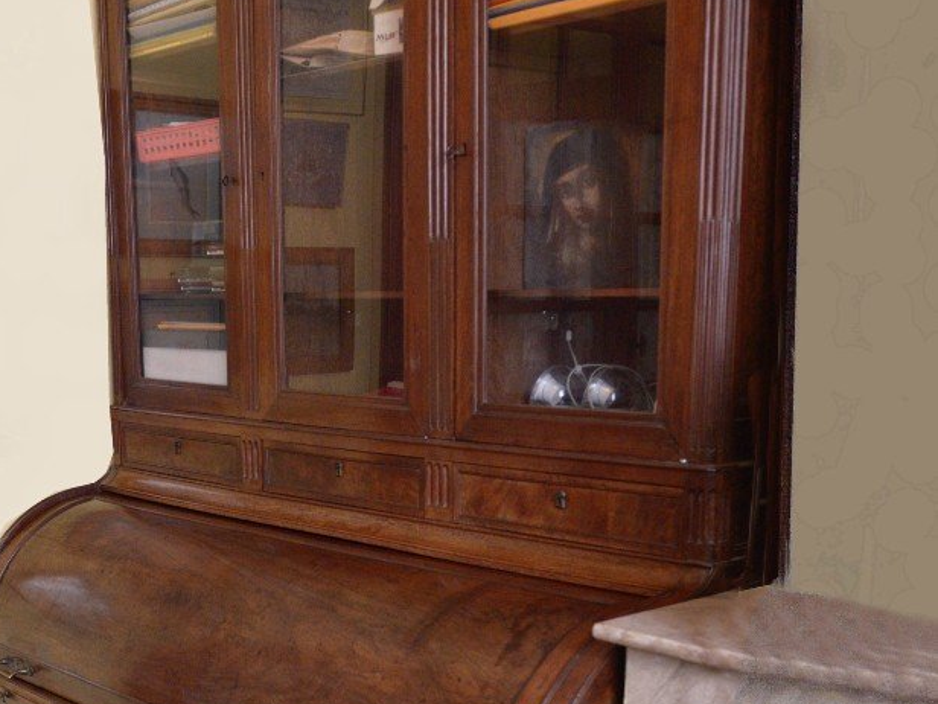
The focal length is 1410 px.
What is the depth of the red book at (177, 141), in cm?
268.8
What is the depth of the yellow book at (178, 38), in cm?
267.8
